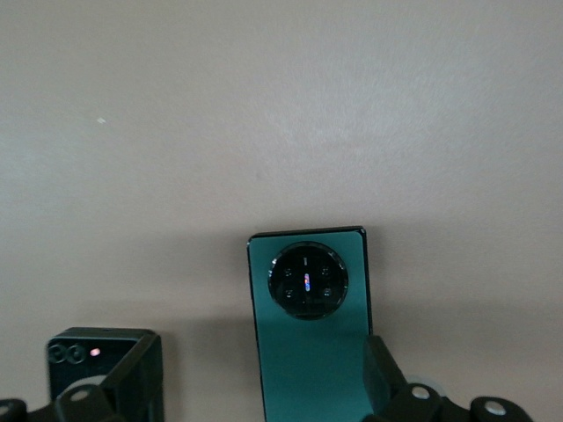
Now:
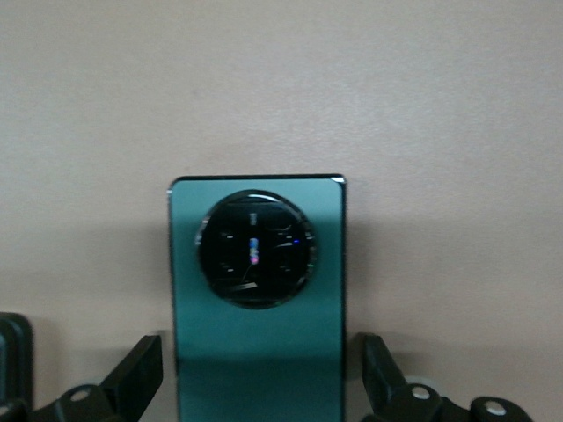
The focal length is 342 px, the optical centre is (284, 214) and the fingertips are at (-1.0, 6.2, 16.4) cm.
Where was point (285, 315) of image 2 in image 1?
[329, 323]
